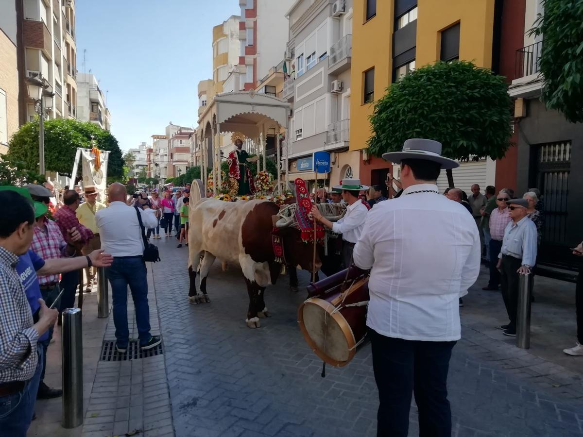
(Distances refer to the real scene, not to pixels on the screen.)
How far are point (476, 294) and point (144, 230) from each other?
6.16m

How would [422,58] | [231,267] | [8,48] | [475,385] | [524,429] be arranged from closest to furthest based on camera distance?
[524,429] → [475,385] → [231,267] → [422,58] → [8,48]

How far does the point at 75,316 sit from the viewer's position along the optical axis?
11.0ft

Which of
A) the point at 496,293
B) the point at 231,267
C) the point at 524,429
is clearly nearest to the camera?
the point at 524,429

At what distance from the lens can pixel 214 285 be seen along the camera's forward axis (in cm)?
846

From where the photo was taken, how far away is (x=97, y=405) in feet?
12.5

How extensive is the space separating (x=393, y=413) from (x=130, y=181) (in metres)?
36.9

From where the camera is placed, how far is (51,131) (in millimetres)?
19906

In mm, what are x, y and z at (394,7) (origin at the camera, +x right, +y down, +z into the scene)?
(4228, -8686, 16719)

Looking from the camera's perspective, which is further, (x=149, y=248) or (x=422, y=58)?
(x=422, y=58)

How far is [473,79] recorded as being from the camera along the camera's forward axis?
897cm

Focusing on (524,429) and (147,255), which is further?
(147,255)

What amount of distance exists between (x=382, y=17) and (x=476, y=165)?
8.46m

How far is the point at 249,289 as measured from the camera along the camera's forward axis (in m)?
5.78

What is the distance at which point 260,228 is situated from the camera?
226 inches

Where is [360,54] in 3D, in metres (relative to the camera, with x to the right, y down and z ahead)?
(3.21, -7.63, 18.86)

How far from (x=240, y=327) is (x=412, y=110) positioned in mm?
6026

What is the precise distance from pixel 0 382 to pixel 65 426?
6.41 ft

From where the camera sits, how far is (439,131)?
342 inches

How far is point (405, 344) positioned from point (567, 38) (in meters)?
5.61

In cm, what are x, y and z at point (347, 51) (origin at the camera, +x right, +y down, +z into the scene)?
(277, -833, 2022)

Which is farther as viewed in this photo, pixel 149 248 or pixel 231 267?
pixel 231 267

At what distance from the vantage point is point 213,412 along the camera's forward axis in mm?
3652
